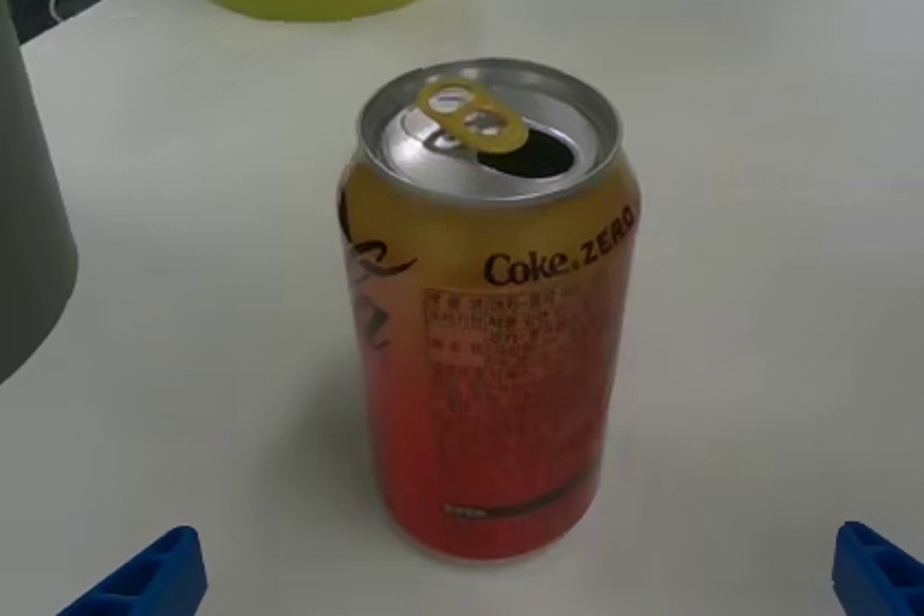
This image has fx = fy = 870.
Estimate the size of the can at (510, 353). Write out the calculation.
Physical size ≈ 12.8 cm
Edges: (469, 63), (538, 549)
Apparent size = √((538 - 469)² + (549 - 63)²) = 491 px
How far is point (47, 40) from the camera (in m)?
0.459
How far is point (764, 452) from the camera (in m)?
0.271
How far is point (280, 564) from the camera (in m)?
0.239
